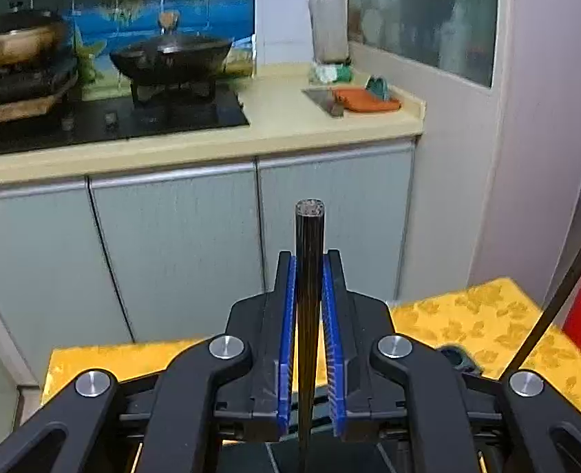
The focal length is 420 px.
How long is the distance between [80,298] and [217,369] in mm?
1017

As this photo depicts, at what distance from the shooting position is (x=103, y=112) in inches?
39.05

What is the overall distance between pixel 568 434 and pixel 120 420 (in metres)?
0.078

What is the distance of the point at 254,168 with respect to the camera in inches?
34.92

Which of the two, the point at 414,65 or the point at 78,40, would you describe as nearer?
the point at 414,65

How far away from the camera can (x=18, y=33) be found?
0.760m

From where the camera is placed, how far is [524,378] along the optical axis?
0.069 meters

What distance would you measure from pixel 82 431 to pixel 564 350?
22.43 inches

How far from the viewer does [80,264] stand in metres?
0.903

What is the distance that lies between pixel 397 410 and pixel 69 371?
19.98 inches

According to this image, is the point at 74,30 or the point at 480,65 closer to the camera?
the point at 480,65

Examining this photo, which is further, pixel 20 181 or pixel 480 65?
pixel 20 181

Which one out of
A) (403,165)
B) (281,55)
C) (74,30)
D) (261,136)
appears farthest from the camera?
(281,55)

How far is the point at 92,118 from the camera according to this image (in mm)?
960

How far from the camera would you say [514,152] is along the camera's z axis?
2.324 feet

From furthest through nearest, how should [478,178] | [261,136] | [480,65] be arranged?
[261,136] > [478,178] > [480,65]

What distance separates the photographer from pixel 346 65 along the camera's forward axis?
1.257 meters

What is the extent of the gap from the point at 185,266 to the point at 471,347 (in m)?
0.678

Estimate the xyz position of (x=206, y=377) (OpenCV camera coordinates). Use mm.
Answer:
(-15, 26, 74)

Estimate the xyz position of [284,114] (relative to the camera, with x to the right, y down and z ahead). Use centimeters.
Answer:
(-1.5, -28.8, 98.1)

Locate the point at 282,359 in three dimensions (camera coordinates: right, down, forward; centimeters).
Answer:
(-0.2, 2.5, 8.3)

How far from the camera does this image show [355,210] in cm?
101.1

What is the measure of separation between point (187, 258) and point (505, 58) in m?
0.781
